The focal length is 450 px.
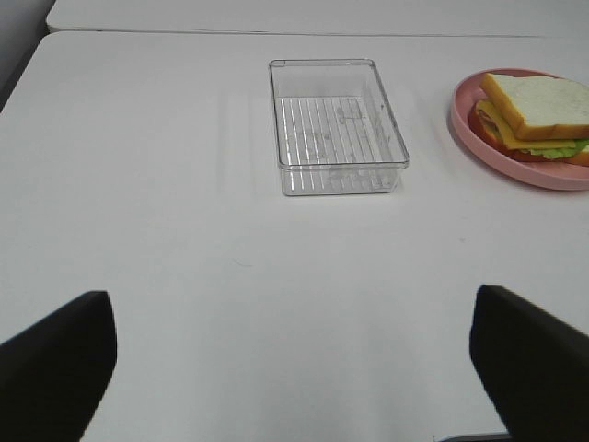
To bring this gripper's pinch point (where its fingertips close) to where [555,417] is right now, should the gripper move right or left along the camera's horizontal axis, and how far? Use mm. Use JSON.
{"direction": "right", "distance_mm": 51}

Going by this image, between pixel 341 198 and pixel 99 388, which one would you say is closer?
pixel 99 388

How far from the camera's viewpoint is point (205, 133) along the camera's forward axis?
538 mm

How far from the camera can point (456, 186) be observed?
50.3cm

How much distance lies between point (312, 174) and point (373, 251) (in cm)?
10.0

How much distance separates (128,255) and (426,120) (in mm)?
388

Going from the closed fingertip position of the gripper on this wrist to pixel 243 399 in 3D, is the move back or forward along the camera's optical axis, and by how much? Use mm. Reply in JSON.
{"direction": "forward", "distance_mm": 221}

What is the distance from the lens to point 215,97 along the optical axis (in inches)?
23.05

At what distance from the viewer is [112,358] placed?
0.391 feet

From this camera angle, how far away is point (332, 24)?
28.43 inches

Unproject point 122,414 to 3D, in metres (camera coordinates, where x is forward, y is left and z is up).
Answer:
(0.331, 0.122, -0.154)

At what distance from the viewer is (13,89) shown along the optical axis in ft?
1.96

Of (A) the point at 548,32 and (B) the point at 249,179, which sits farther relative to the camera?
(A) the point at 548,32

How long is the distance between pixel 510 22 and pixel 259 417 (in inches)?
28.49

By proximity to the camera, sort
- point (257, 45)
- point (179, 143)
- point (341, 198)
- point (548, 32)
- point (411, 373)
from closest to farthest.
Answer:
1. point (411, 373)
2. point (341, 198)
3. point (179, 143)
4. point (257, 45)
5. point (548, 32)

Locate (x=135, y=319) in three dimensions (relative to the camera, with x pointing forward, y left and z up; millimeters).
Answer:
(380, 130, -98)

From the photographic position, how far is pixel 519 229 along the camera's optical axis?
0.47 m

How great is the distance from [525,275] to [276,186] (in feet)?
0.85

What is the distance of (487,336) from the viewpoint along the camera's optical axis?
0.11 meters

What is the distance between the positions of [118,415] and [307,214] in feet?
0.79

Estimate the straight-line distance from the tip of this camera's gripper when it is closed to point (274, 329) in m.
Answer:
0.27

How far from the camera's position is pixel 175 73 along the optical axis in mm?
613

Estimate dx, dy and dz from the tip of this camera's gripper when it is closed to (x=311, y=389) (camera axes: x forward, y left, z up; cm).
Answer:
(22.9, -1.4, -11.2)

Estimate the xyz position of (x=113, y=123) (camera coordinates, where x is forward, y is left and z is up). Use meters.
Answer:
(0.539, 0.211, 0.091)

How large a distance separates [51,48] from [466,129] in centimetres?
55.9

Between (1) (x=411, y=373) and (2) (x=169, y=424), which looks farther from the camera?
(1) (x=411, y=373)

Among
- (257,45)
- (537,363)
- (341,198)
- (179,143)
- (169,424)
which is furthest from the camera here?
(257,45)
